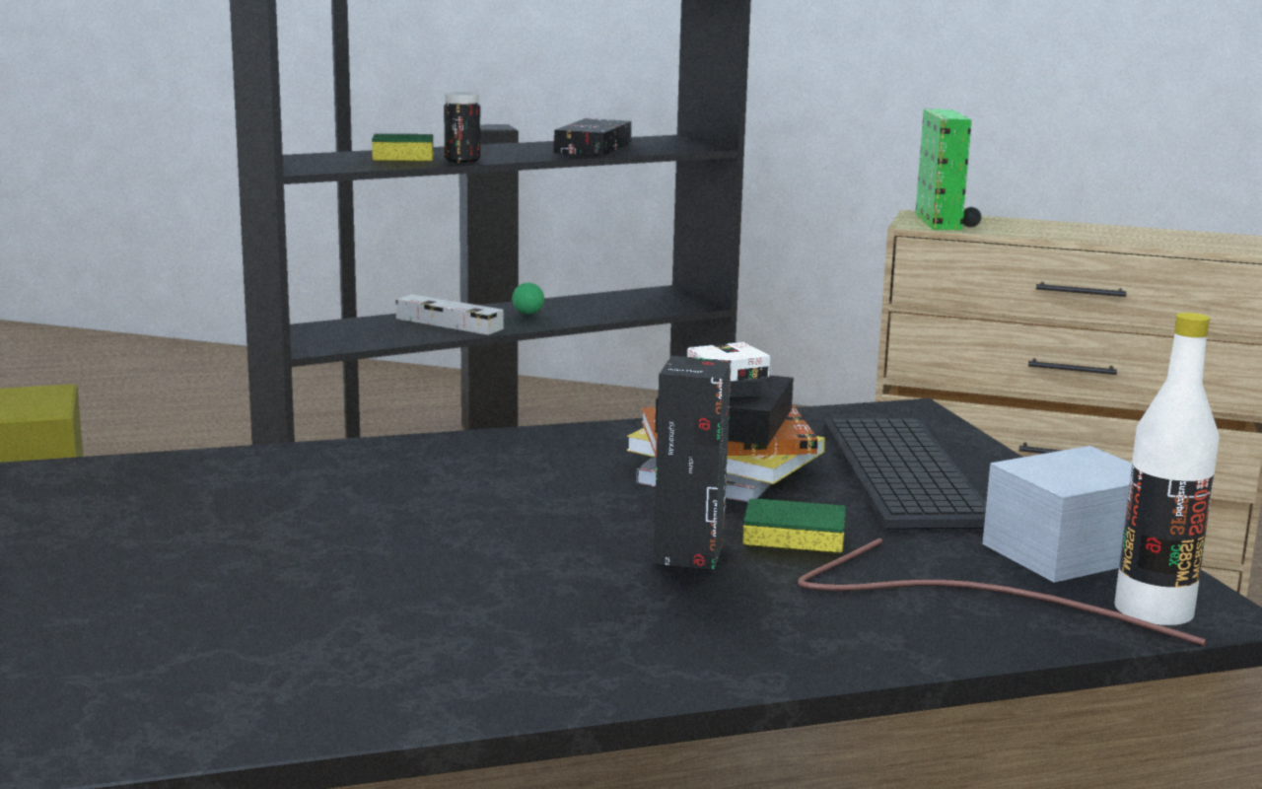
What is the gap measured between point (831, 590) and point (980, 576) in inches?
6.59

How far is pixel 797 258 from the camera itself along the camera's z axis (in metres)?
4.329

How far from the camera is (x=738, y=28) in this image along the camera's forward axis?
9.206ft

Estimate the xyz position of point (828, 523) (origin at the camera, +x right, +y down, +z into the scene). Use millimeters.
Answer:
(213, 139, 1678)

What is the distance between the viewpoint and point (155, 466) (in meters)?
1.885

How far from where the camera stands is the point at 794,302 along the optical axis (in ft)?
14.324

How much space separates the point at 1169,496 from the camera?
4.869ft

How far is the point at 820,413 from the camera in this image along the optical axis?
2.147 metres

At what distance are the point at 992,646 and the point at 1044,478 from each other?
0.798 feet

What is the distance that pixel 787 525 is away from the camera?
1.673 metres

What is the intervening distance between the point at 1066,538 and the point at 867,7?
2.752 metres

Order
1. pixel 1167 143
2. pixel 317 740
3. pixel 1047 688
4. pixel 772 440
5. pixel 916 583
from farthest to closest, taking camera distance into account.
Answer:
pixel 1167 143 → pixel 772 440 → pixel 916 583 → pixel 1047 688 → pixel 317 740

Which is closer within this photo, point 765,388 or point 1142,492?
point 1142,492

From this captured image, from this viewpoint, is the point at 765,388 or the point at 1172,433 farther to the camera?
the point at 765,388

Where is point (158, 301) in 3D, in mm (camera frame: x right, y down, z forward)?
(-1504, -296, 4954)

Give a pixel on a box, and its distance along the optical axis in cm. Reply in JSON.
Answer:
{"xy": [740, 358], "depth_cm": 185.8}

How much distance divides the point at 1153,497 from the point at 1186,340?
0.504 ft

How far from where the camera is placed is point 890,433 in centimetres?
201.7
